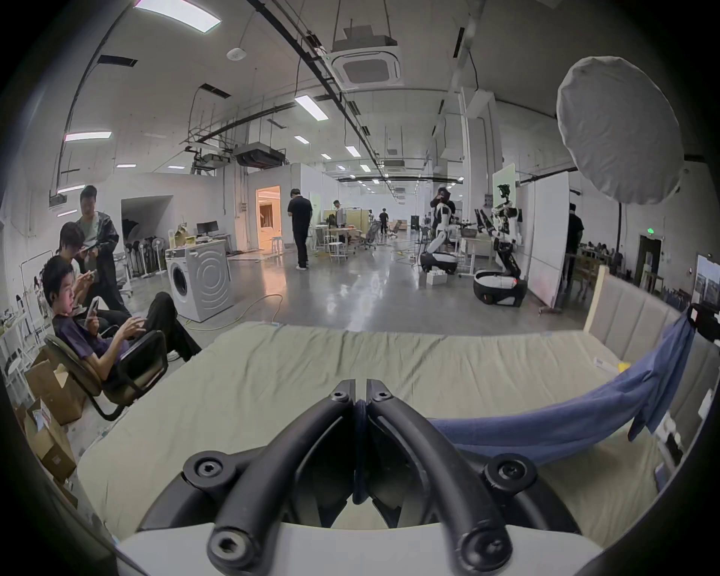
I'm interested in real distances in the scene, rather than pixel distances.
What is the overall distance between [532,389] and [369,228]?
6.278 meters

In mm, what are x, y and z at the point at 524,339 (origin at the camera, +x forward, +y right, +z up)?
(804, 783, -241)

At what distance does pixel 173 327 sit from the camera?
38.19 inches

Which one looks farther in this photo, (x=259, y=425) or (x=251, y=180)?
(x=251, y=180)

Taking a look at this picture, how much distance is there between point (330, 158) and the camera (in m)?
6.742

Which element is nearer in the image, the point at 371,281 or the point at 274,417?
the point at 274,417

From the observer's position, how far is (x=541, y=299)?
2.328 m

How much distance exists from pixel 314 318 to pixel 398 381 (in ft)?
5.652

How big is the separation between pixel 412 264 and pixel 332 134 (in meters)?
5.174

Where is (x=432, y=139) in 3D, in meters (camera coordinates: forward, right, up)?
(5.815, 2.448, 5.033)

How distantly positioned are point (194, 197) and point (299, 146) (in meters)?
3.946

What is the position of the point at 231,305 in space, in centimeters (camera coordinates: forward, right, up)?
(236.2, -162.0, -21.6)

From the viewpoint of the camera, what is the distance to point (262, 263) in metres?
5.007

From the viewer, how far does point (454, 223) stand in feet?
11.731

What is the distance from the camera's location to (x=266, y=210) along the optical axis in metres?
6.682

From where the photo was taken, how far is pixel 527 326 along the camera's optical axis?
1825 millimetres

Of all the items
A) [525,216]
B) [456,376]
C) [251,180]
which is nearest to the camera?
[456,376]

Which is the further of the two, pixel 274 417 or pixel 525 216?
pixel 525 216

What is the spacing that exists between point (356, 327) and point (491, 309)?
1.673m

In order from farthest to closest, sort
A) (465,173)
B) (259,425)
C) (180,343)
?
1. (465,173)
2. (180,343)
3. (259,425)

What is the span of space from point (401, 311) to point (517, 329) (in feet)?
4.339

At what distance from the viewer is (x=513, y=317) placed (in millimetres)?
2060

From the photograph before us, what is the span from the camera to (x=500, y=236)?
7.042ft
